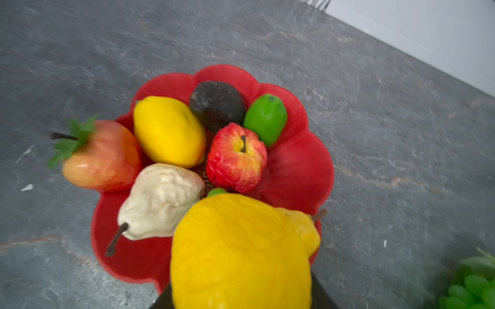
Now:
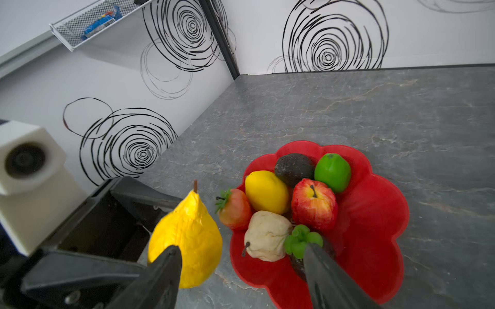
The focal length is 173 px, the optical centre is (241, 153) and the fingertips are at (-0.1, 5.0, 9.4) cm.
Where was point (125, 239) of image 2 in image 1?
out of view
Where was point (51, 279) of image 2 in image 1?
out of view
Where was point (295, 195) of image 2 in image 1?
[217, 146]
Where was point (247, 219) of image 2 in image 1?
[131, 178]
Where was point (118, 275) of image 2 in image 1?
out of view
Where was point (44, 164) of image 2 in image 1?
out of view
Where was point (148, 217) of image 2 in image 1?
out of view
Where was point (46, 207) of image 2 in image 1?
out of view
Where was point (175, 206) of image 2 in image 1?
out of view
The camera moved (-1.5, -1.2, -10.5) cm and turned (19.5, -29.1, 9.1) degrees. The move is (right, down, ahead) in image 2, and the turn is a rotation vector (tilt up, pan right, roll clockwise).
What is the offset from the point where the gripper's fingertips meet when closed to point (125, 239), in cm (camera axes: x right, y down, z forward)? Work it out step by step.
Same point in image 1: out of view, so can't triangulate
Depth by eye ≈ 16.9 cm
Right of the camera ≈ -11.3 cm
Down from the camera ≈ 7.9 cm
Offset = (right, down, depth) - fingertips = (-11.3, 7.9, 16.9) - (-0.1, 5.0, 9.4) = (-11.2, 2.9, 7.5) cm
Between the fingers? no
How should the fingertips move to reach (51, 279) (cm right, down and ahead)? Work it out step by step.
Same point in image 1: out of view, so can't triangulate
Depth by eye ≈ 10.4 cm
Right of the camera ≈ -11.4 cm
Down from the camera ≈ 7.1 cm
Offset = (right, down, depth) - fingertips = (-11.4, 7.1, 10.4) - (-0.1, 5.0, 9.4) = (-11.3, 2.1, 1.0) cm
Between the fingers? no
